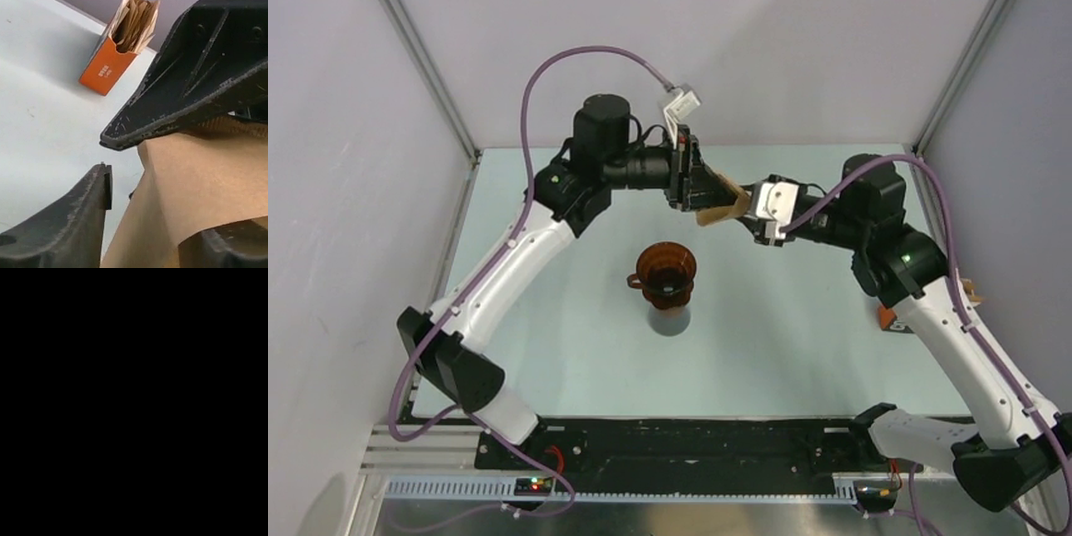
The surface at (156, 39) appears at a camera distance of 32 inches.
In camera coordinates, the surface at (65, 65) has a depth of 25 inches.
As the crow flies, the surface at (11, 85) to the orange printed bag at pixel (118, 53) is 7 inches.
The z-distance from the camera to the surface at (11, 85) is 23 inches.
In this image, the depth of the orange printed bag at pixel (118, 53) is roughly 22 inches.
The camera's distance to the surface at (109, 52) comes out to 22 inches.
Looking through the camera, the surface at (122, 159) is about 24 inches away.
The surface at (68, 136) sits 23 inches from the camera.
